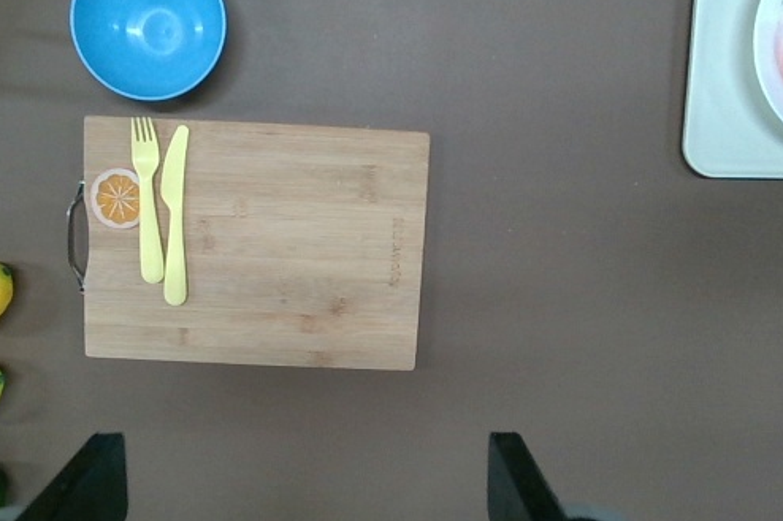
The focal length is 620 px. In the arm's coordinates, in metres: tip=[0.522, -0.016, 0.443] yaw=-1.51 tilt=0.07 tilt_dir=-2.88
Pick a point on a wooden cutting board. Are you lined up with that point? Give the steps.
Wooden cutting board: pixel (305, 216)
Spot straight below the gripper: (331, 209)
Gap right in the image ~ -0.025 m
Gap up in the image ~ -0.006 m
Image right, in the arm's axes = (cos(yaw), sin(yaw)) = (cos(-1.51), sin(-1.51)) = (0.061, -0.998)
Image up, in the arm's axes = (-sin(yaw), cos(yaw)) = (0.998, 0.061)
Move = gap right * image right + gap up * image up = -0.025 * (0.061, -0.998) + (-0.006) * (0.998, 0.061) = (-0.008, 0.025) m
New position = tip + move = (0.522, -0.016) + (-0.008, 0.025) = (0.514, 0.009) m
Length of the move = sqrt((-0.008)**2 + 0.025**2) = 0.026 m
Lined up (within 0.02 m)? 0.026 >= 0.02, so no
